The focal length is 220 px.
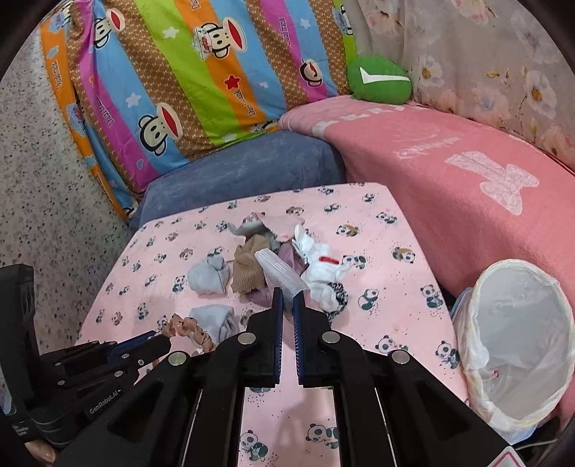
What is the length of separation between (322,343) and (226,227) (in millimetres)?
388

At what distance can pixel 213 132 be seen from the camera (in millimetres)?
847

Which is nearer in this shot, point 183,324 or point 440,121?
point 183,324

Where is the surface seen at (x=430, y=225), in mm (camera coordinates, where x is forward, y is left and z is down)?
(412, -307, -36)

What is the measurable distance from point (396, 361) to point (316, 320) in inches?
1.53

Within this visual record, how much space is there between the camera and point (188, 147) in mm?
832

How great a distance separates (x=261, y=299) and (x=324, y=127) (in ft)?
2.179

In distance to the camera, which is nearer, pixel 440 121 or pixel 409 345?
pixel 409 345

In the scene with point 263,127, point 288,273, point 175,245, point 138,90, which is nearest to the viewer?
point 288,273

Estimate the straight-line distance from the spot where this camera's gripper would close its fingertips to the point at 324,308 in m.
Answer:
0.100

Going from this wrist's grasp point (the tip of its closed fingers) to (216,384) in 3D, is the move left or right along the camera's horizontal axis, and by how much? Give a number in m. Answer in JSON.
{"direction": "left", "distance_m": 0.023}

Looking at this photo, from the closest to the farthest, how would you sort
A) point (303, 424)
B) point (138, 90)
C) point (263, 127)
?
point (303, 424) < point (138, 90) < point (263, 127)

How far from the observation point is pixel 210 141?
34.26 inches

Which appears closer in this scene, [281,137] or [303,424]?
[303,424]

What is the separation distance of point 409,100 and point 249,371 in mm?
1335

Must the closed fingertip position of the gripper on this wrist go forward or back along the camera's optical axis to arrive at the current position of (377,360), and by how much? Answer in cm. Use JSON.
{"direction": "back", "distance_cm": 5.9}

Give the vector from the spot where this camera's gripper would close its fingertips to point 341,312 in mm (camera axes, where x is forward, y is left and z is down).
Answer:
(125, -63, 49)

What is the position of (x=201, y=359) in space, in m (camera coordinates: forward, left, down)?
(0.071, 0.033, 0.044)

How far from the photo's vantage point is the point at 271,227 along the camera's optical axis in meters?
0.274

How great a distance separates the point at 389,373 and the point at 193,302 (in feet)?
1.022

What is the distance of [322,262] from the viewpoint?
0.244 metres

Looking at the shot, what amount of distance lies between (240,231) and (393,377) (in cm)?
25.4

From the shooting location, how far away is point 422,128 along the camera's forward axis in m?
0.558

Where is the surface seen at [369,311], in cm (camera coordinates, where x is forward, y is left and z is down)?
(24.6, -9.7, 8.3)

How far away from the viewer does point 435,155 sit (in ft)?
1.333

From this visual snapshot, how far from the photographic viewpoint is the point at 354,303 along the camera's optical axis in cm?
26.0

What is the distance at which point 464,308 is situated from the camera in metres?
0.202
